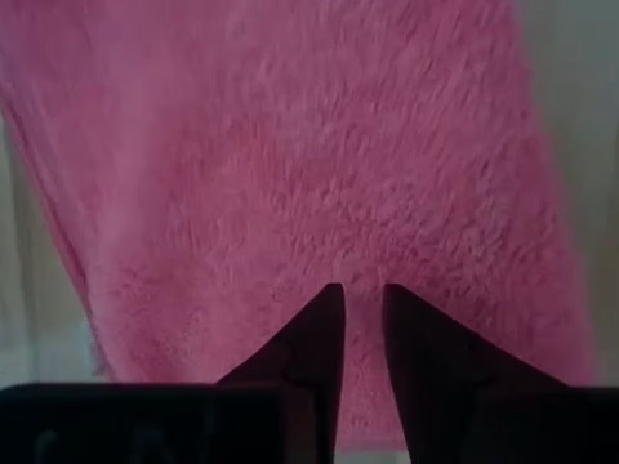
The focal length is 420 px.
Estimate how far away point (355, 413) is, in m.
0.123
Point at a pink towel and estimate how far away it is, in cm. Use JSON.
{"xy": [281, 146], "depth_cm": 11.4}
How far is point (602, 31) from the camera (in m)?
0.100
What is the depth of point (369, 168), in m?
0.110
